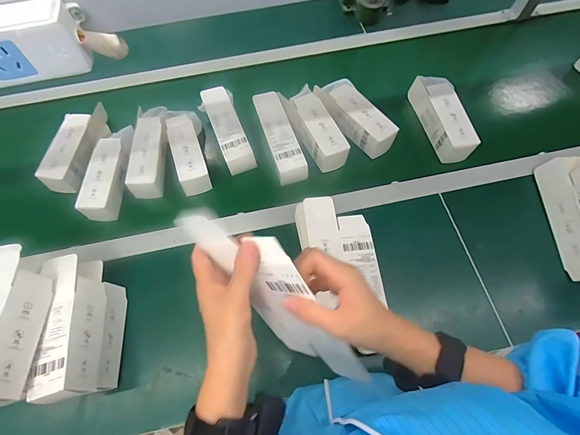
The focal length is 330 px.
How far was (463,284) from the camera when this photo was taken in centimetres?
62.3

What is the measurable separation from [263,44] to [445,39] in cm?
56.1

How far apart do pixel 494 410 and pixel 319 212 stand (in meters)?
0.424

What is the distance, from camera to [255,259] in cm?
31.6

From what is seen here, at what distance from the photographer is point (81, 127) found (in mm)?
696

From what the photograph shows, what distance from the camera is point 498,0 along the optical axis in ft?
2.997

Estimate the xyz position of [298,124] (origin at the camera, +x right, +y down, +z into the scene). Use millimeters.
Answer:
(17, -203, 726)

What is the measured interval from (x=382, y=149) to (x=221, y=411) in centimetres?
57.7

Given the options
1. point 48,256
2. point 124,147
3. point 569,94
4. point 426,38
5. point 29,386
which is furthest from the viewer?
point 426,38

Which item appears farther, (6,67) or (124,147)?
(124,147)

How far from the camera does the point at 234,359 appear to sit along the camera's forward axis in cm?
29.6

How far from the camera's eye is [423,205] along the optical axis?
0.689 m

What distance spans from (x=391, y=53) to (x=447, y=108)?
492 mm

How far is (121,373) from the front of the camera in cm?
54.3

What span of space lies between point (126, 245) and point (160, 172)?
160mm

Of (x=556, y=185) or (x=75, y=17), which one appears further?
(x=556, y=185)

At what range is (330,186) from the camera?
0.862 meters

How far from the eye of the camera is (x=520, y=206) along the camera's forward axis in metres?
0.714

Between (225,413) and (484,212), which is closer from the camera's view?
(225,413)

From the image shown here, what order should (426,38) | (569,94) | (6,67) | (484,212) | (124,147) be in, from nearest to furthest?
1. (6,67)
2. (124,147)
3. (484,212)
4. (569,94)
5. (426,38)

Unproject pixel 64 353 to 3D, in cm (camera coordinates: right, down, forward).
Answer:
(-31.0, 18.6, 44.4)

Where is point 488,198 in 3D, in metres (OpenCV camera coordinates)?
(0.442, -0.042, 0.758)

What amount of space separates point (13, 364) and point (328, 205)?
1.689ft
